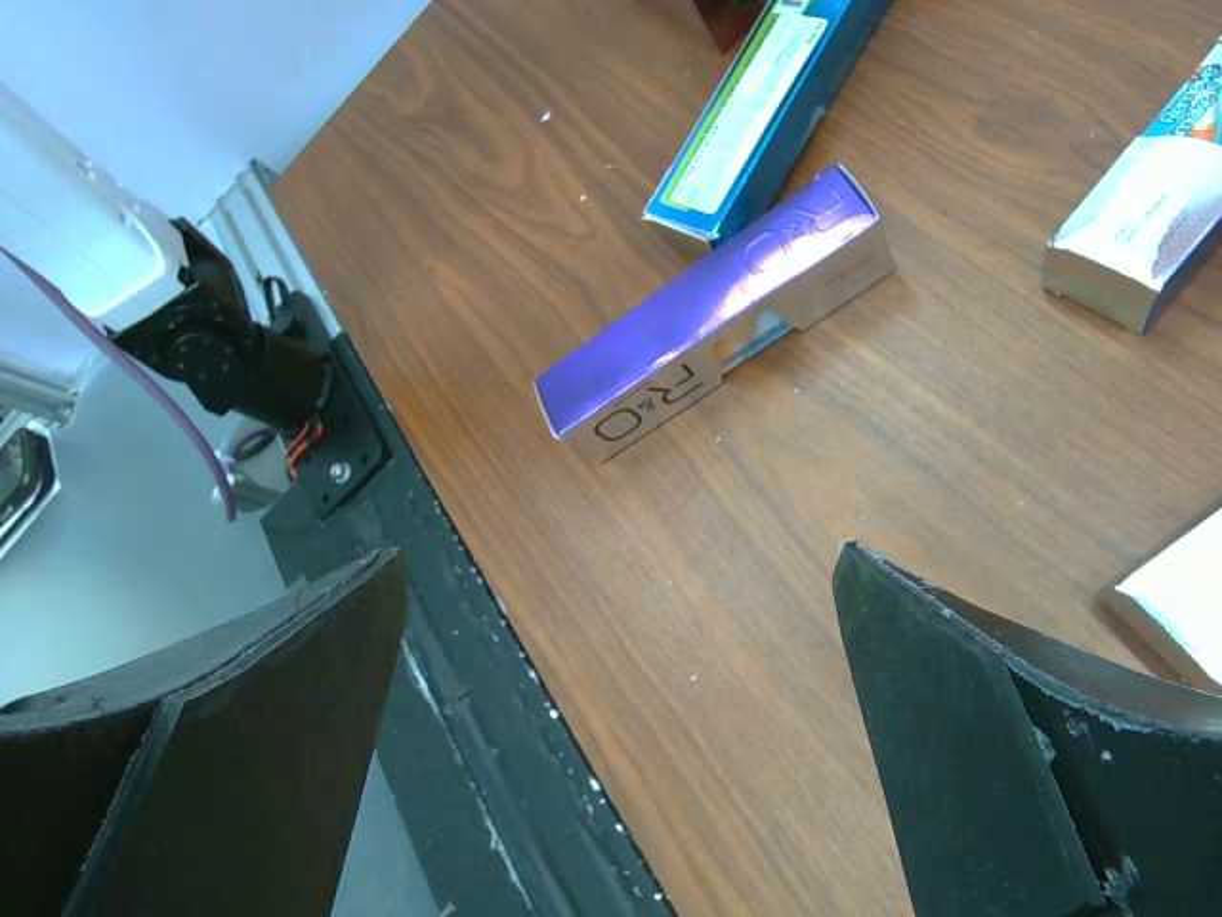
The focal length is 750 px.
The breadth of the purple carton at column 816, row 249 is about 2.2 inches.
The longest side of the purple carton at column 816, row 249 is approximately 7.3 inches.
